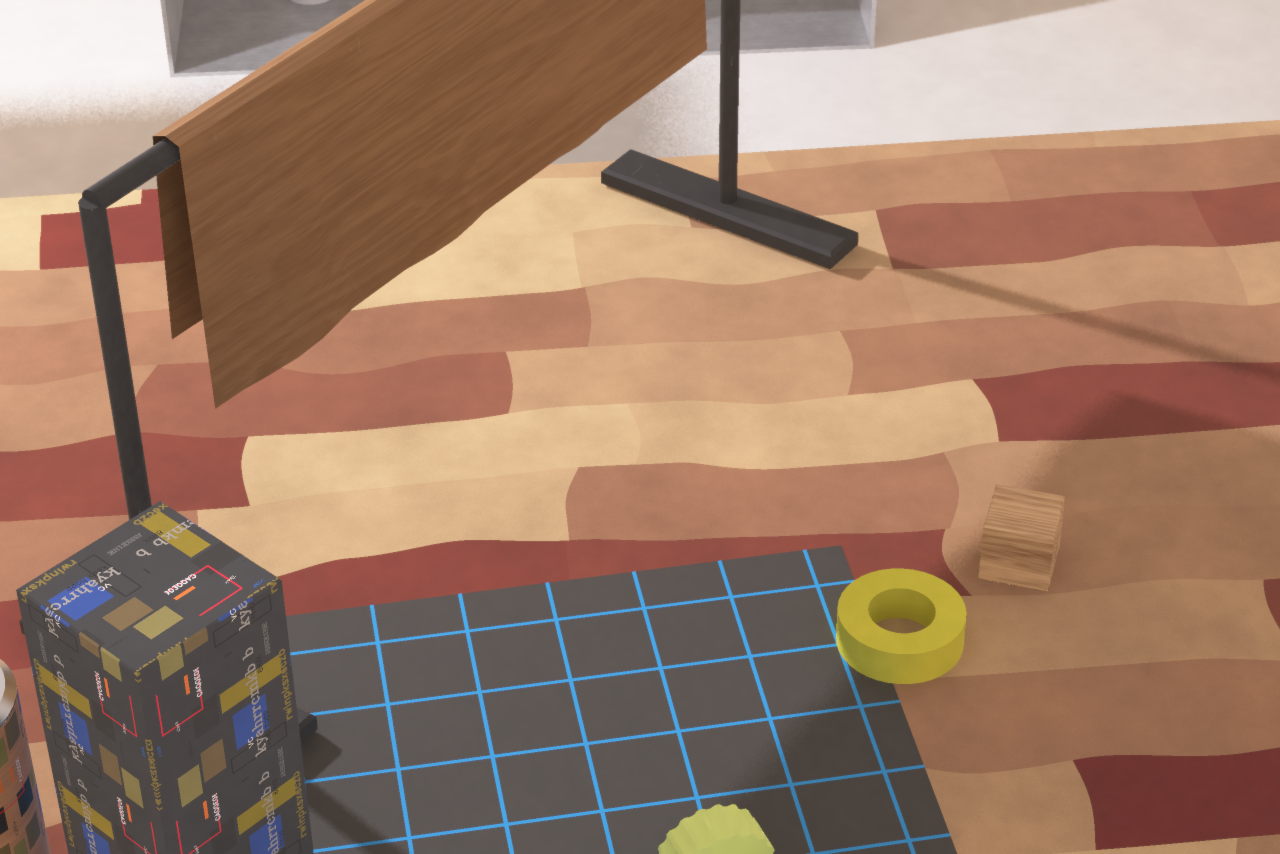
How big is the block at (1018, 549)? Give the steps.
Physical span ≈ 4.6 cm
Edge pixels: (1013, 584), (1029, 490)
Span in the image = √((1029 - 1013)² + (584 - 490)²) = 95 px
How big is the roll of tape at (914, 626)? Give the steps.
Physical span ≈ 6.0 cm
Edge pixels: (837, 626), (964, 626)
Span in the image = 964 - 837 = 127 px
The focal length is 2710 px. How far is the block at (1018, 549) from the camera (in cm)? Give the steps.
Depth = focal length × physical span / span in the image = 2710 × 4.6 / 95 = 131.2 cm
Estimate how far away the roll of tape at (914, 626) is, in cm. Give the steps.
Depth = focal length × physical span / span in the image = 2710 × 6.0 / 127 = 128.0 cm
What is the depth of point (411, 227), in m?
1.292
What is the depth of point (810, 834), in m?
1.195
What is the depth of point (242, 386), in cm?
122.5
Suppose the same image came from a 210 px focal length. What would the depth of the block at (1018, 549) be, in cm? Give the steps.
Depth = focal length × physical span / span in the image = 210 × 4.6 / 95 = 10.2 cm
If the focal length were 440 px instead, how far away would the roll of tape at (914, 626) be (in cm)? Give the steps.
Depth = focal length × physical span / span in the image = 440 × 6.0 / 127 = 20.8 cm
